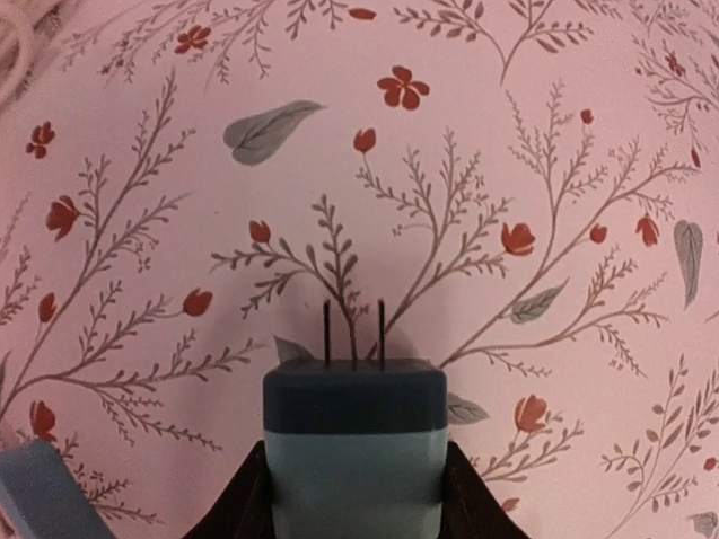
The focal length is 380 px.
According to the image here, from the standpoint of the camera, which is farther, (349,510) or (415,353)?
(415,353)

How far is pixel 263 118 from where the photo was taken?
0.371ft

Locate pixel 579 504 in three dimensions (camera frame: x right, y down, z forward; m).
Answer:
(0.074, 0.080, 0.099)

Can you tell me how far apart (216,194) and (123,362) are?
0.061 m

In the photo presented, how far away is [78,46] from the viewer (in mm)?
118

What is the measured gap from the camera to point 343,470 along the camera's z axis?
0.075 metres

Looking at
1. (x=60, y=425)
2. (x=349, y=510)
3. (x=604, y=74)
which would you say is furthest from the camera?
(x=604, y=74)

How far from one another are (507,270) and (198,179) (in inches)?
3.86

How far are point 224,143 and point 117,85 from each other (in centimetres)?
5.8

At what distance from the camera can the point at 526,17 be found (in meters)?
0.122

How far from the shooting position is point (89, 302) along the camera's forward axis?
0.105 metres

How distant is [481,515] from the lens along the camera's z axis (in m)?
0.061

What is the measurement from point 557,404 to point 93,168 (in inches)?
6.82

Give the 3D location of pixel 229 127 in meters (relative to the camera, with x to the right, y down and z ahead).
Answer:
(-0.041, -0.045, 0.113)

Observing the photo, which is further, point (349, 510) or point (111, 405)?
point (111, 405)

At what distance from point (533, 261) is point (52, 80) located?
0.202 metres

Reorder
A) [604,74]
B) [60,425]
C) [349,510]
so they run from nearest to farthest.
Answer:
[349,510]
[60,425]
[604,74]

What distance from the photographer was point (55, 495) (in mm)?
85

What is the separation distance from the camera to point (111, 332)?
104mm

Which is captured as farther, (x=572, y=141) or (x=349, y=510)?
(x=572, y=141)

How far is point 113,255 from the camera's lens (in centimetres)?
10.7

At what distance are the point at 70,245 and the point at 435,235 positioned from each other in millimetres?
121

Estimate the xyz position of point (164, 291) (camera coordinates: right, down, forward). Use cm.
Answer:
(-5.9, 0.7, 10.6)
